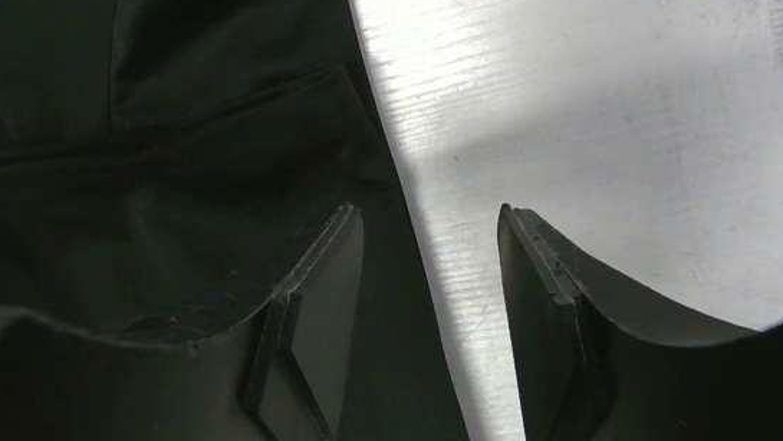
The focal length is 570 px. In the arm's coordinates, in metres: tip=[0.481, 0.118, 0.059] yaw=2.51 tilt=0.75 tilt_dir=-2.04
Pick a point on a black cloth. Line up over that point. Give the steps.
Black cloth: pixel (173, 102)
Going straight down, the gripper lands at: (443, 174)
Offset right in the picture ≈ -0.097 m
Offset up in the picture ≈ 0.024 m
Picture right, in the arm's axes = (cos(yaw), sin(yaw)) = (cos(2.51), sin(2.51)) = (-0.807, 0.590)
Picture up, in the arm's axes = (-sin(yaw), cos(yaw)) = (-0.590, -0.807)
Move = offset right × picture right + offset up × picture up = -0.097 × (-0.807, 0.590) + 0.024 × (-0.590, -0.807) = (0.064, -0.077) m
Goal = tip + move = (0.481, 0.118) + (0.064, -0.077) = (0.545, 0.041) m
Distance to move = √(0.064² + (-0.077)²) = 0.100 m
Already lined up (within 0.02 m)? 0.100 ≥ 0.02, so no
